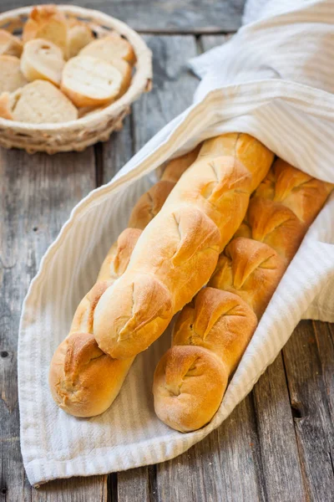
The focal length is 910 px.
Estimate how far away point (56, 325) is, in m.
0.865
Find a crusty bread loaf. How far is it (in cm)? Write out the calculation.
Position in the image: (235, 298)
Endpoints: (168, 423), (301, 172)
Span in pixels = sqrt((301 - 168)**2 + (423 - 172)**2) = 284 px
Real span ~ 25.8 cm
Distance from the camera = focal length * real span / span in pixels = 910 * 25.8 / 284 = 82.7 cm
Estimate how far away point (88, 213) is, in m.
0.920
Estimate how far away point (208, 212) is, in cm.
84.4
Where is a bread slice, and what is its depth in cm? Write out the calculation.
Position in the image: (90, 81)
Endpoints: (63, 76), (120, 86)
Span in pixels = sqrt((120 - 63)**2 + (86 - 76)**2) = 58 px
Real span ~ 6.8 cm
Distance from the camera = focal length * real span / span in pixels = 910 * 6.8 / 58 = 106.7 cm
